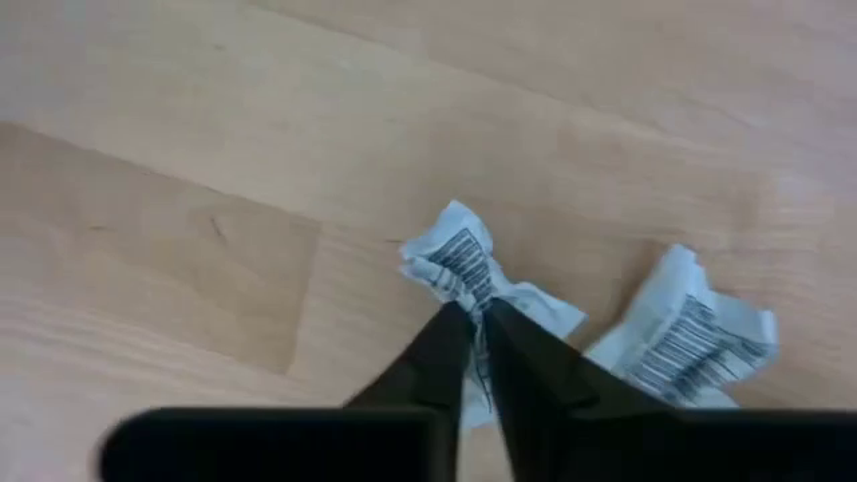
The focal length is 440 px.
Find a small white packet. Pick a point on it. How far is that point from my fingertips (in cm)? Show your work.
Where the fingertips would meet: at (473, 317), depth ≈ 10.9 cm
Small white packet: at (691, 340), depth ≈ 10.7 cm
Forward = object depth - fingertip depth = 10.7 - 10.9 = -0.2 cm
Right of the fingertips ≈ 5.4 cm
Down from the fingertips ≈ 0.6 cm
Distance = sqrt(forward^2 + right^2 + down^2) = sqrt((-0.2)^2 + 5.4^2 + 0.6^2) = 5.4 cm
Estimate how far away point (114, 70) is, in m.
0.115
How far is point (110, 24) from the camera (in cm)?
11.3
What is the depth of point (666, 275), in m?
0.105
